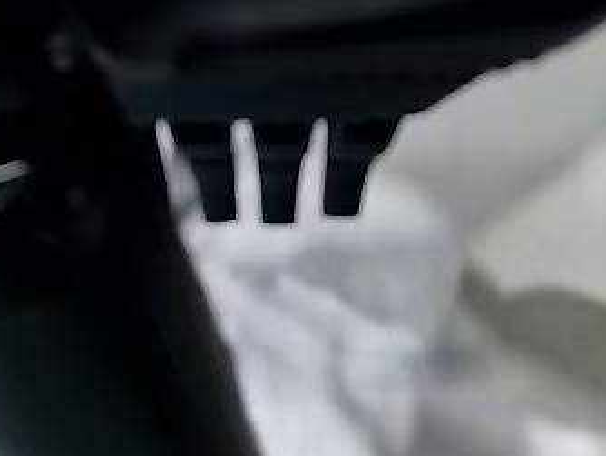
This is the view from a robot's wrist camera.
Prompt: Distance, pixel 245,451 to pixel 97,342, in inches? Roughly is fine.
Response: 1in

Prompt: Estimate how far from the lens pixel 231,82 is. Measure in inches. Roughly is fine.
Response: 3in

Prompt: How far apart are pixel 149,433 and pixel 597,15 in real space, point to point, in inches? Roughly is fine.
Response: 3in

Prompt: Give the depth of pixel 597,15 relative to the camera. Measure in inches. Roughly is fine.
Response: 3in

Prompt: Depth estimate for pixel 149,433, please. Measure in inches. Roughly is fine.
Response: 2in

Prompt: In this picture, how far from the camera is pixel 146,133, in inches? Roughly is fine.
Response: 3in

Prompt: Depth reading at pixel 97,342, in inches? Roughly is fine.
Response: 2in

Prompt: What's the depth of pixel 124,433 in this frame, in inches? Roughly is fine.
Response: 2in

